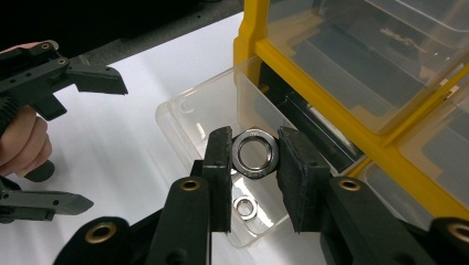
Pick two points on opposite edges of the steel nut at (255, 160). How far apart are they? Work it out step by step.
True size ≈ 1.8 cm
Opposite edges: (255, 128), (255, 178)
Size in the image = 178 − 128 = 50 px
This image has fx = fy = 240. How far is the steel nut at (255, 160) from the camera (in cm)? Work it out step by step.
Depth = focal length × true size ÷ size in the image = 240 × 1.8 ÷ 50 = 8.6 cm
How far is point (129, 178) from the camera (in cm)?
25.7
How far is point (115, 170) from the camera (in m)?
0.262
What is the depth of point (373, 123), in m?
0.143
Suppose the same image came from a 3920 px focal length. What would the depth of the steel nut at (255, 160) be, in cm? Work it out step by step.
Depth = focal length × true size ÷ size in the image = 3920 × 1.8 ÷ 50 = 141.1 cm
